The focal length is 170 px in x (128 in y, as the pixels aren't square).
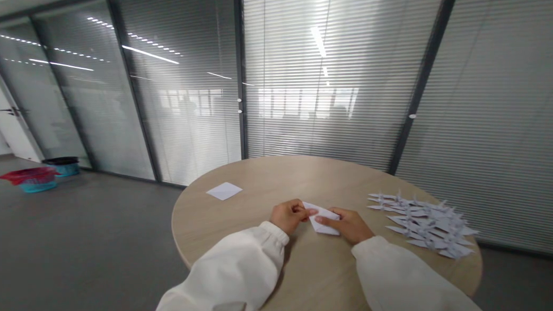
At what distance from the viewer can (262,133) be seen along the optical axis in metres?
1.35

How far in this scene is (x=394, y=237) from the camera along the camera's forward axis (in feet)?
1.30

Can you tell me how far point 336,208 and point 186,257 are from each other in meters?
0.33

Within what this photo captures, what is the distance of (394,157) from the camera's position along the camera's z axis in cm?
112.7

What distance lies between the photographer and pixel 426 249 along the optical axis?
0.36 metres

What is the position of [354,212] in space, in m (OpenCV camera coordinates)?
(0.164, 0.159, 0.364)

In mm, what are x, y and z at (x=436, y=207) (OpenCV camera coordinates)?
(470, 200, 506)

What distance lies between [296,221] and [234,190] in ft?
1.00

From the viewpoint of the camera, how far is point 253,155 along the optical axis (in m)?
1.43

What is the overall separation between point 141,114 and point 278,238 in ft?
6.81

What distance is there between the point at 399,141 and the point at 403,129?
0.11 meters

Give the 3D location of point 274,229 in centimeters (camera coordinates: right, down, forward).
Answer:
(-0.4, 18.3, 32.7)

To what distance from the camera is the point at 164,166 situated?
208.6cm

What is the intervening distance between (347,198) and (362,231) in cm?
22.5

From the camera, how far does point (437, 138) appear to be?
998mm

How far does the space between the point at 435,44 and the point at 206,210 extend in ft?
4.61

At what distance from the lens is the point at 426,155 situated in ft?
3.41

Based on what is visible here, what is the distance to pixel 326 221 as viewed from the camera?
1.207 feet
